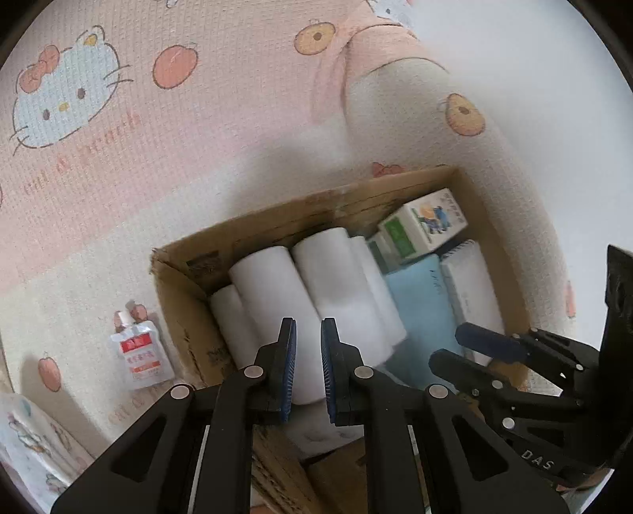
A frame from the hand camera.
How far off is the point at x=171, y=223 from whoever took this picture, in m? About 0.290 m.
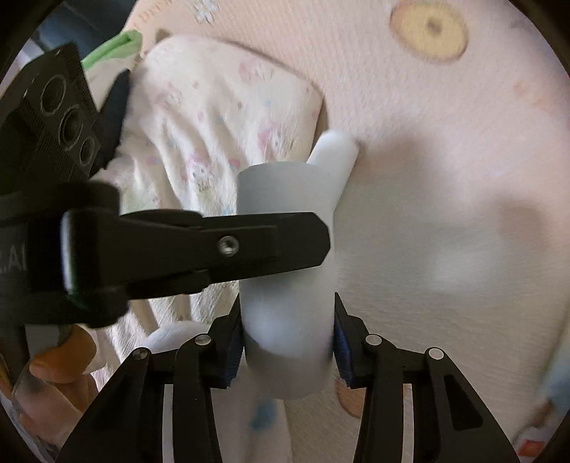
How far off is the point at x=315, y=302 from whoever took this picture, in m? About 0.087 m.
